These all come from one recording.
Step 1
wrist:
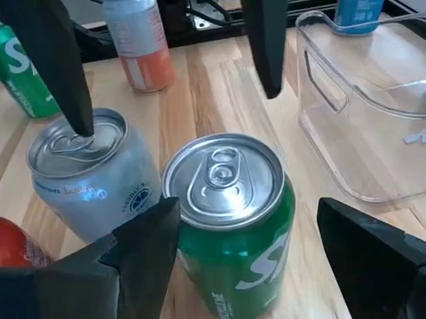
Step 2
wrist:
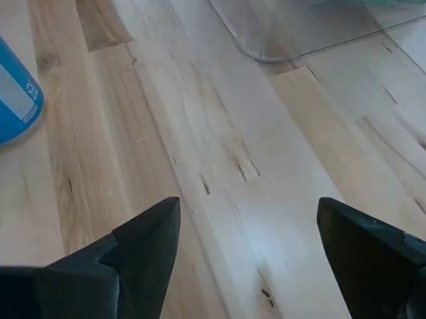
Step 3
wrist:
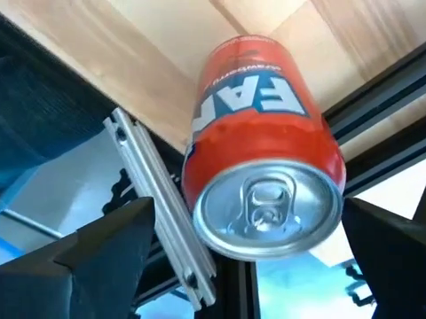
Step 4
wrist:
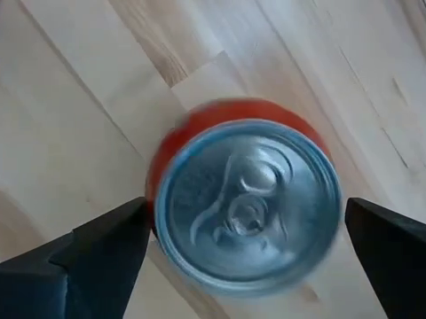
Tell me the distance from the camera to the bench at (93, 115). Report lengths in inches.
7.7
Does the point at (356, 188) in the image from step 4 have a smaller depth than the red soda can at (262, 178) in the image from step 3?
no
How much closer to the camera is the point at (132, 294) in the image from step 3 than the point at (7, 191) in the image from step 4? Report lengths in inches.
4.6
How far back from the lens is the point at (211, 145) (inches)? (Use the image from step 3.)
4.3
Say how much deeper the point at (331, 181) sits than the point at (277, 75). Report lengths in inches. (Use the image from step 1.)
6.1
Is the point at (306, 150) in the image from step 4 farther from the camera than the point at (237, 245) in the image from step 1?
no
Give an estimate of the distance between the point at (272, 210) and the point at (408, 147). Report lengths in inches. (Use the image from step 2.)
4.5
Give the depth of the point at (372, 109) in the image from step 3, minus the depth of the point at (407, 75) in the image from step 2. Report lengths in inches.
-1.8
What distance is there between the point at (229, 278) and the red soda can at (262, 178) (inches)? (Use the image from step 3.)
4.7
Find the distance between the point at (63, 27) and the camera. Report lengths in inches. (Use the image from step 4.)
7.2
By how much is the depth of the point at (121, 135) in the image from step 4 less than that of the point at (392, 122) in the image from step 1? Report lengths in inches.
4.4
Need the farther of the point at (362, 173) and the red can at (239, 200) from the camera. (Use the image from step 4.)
point at (362, 173)
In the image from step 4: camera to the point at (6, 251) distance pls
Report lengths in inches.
8.4
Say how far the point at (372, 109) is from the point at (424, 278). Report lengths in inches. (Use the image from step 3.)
6.1
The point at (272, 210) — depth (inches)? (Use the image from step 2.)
7.3
